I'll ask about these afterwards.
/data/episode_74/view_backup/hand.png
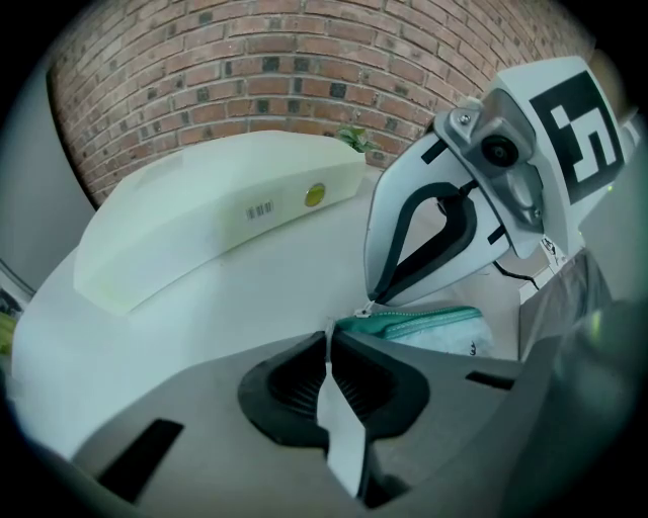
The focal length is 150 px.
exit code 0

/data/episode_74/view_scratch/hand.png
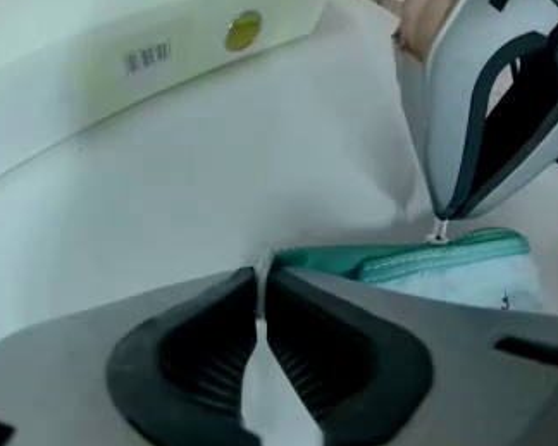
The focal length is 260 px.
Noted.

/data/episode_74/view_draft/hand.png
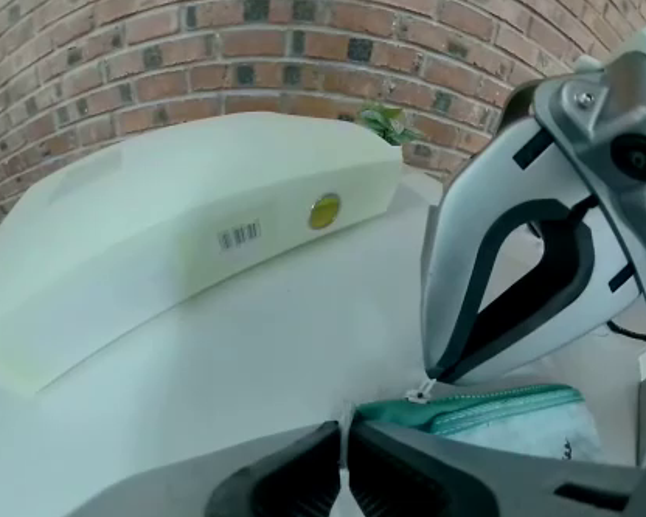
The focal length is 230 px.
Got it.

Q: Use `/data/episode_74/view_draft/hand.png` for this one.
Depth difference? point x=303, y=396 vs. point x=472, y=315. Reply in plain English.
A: Point x=303, y=396 is 2.1 centimetres farther back.
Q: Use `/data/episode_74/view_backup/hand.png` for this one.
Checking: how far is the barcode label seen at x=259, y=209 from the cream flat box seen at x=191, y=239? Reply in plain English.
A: Best guess: 6.2 centimetres.
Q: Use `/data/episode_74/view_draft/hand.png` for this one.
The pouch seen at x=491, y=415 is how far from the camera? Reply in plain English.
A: 8.3 centimetres from the camera.
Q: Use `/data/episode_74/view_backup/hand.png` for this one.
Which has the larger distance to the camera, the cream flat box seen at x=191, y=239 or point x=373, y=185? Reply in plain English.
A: Point x=373, y=185 is the farther one.
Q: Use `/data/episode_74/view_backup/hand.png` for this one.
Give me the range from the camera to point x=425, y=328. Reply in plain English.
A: Looks like 10.3 centimetres.
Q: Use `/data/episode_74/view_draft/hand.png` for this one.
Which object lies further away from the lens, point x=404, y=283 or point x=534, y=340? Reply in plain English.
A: Point x=404, y=283 is further.
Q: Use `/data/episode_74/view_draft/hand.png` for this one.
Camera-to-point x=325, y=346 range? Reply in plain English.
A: 12.7 centimetres.
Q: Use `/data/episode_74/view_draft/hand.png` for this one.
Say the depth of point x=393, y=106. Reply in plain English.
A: It's about 43.5 centimetres away.
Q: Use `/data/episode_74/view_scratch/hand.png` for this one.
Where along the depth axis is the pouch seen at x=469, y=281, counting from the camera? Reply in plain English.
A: 12.8 centimetres.
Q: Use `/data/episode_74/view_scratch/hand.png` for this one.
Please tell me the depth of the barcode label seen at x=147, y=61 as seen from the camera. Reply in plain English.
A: It's roughly 10.1 centimetres from the lens.
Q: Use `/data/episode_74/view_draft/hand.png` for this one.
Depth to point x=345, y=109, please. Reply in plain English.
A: Looks like 44.2 centimetres.
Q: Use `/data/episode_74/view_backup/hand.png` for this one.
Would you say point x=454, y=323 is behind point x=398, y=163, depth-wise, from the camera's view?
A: yes
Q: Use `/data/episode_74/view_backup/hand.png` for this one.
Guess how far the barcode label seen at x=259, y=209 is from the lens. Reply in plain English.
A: Its depth is about 12.6 centimetres.
